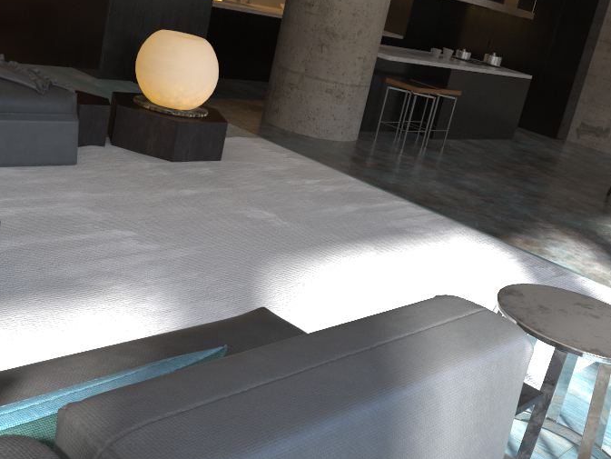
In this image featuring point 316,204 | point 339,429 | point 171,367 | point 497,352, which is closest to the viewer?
point 339,429

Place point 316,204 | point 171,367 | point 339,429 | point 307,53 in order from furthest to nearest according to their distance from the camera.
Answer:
point 307,53
point 316,204
point 171,367
point 339,429

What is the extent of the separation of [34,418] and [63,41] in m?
6.07

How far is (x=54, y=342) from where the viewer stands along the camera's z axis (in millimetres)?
2356

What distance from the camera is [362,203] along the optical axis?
4.55 metres

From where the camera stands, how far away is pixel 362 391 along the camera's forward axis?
40.1 inches

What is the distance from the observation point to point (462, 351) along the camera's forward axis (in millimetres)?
1200

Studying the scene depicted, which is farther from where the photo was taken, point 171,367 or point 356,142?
point 356,142

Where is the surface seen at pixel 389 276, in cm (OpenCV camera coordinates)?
(36, 20, 347)

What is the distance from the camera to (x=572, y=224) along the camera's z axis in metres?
7.26

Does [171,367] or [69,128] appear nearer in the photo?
[171,367]

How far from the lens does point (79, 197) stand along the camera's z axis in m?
3.58

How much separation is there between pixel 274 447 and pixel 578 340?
4.10ft

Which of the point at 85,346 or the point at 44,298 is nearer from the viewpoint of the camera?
the point at 85,346

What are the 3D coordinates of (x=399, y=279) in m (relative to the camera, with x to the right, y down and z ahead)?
(0.40, 0.22, 3.46)

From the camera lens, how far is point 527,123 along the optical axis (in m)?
13.0

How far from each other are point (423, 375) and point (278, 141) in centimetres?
682

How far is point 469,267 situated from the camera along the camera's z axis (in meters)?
3.84

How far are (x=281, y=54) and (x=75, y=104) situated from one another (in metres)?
4.71

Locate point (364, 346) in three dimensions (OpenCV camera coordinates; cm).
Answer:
(8, 16, 113)

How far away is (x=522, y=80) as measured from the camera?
437 inches

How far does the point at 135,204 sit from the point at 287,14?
5148 mm

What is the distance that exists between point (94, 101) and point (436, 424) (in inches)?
145
